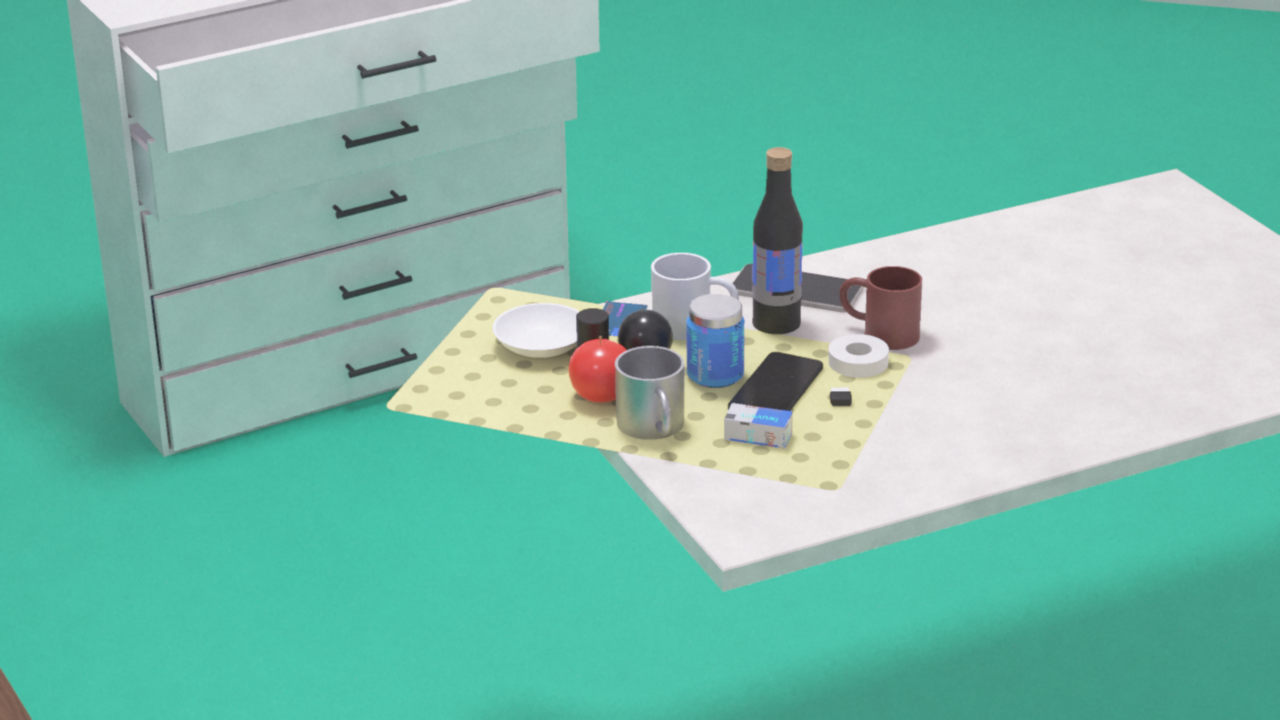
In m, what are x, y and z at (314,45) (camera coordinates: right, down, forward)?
(-0.471, -0.455, 3.664)

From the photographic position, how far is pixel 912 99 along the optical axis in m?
5.185

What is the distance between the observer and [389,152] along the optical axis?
12.798 feet

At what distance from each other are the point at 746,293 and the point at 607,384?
33.0 cm

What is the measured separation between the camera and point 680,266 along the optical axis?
312.0 centimetres

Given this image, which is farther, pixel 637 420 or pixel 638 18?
pixel 638 18

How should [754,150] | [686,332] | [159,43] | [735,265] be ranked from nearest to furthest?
[686,332] < [159,43] < [735,265] < [754,150]

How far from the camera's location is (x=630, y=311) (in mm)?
3156

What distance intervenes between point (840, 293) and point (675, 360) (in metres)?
0.287

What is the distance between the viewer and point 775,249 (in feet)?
9.987

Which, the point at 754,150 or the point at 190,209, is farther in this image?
the point at 754,150

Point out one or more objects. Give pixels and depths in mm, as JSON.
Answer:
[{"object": "mug", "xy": [889, 305], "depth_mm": 3036}, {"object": "plug", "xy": [840, 397], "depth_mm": 2948}]

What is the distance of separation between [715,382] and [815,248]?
166.4 cm

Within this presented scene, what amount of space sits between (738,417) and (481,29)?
1134 mm

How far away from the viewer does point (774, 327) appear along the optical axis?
3097mm

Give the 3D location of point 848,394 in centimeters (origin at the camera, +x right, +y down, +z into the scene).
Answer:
(24.3, 4.0, 295.3)

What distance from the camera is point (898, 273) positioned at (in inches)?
121.46

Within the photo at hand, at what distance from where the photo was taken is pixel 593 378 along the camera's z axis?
2.923 meters
